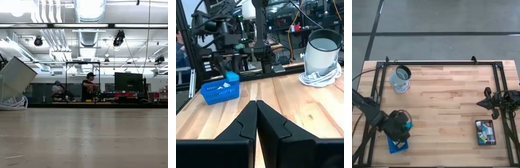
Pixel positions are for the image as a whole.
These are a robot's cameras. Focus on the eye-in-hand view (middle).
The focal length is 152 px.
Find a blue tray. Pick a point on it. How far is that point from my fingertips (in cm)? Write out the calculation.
Where the fingertips would meet: pixel (260, 108), depth ≈ 10.9 cm
Blue tray: pixel (219, 91), depth ≈ 58.1 cm
Forward = object depth − fingertip depth = 58.1 − 10.9 = 47.2 cm
Right of the fingertips ≈ -10.8 cm
Down from the fingertips ≈ 1.5 cm
Distance = √(forward² + right² + down²) = √(47.2² + (-10.8)² + 1.5²) = 48.4 cm
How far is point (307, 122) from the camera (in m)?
0.38
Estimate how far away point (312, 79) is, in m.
0.58
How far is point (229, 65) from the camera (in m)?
0.53
